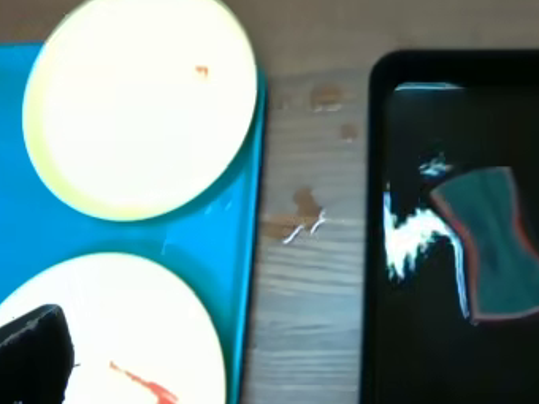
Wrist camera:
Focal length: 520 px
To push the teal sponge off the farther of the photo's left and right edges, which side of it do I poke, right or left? right
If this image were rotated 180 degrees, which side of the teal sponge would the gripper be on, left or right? right
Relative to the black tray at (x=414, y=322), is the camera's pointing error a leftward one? yes
